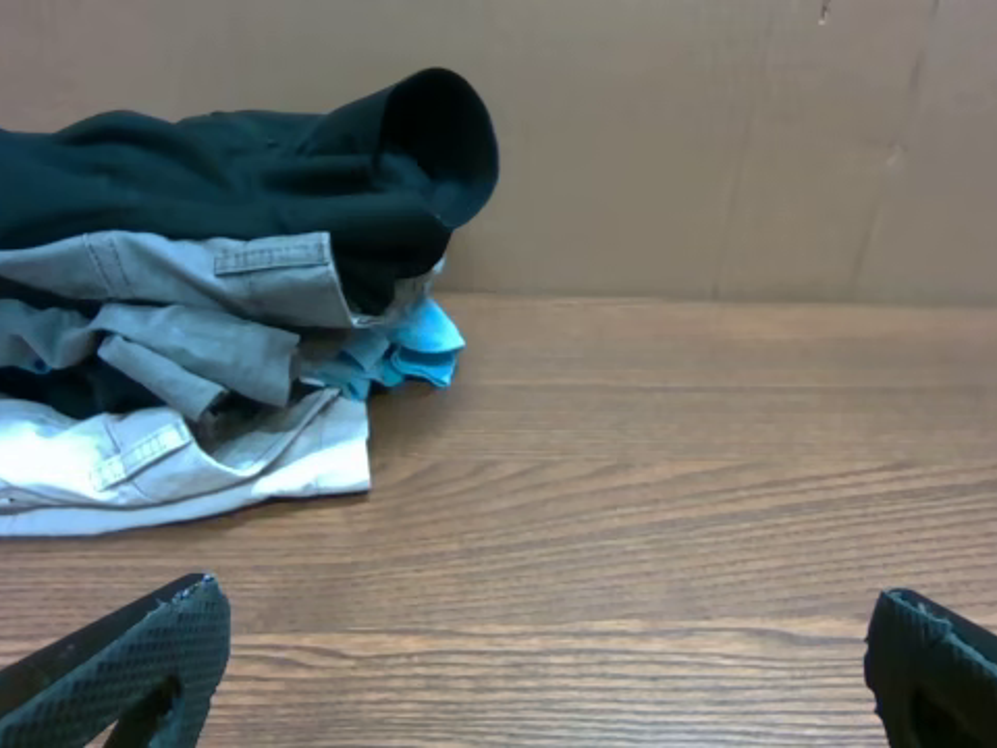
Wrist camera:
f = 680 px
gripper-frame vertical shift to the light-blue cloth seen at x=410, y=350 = Down: 11.8 centimeters.
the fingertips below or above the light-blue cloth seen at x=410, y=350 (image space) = Below.
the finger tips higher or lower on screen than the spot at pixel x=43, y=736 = Higher.
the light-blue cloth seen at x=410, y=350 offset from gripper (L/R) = Left: 9.9 centimeters.
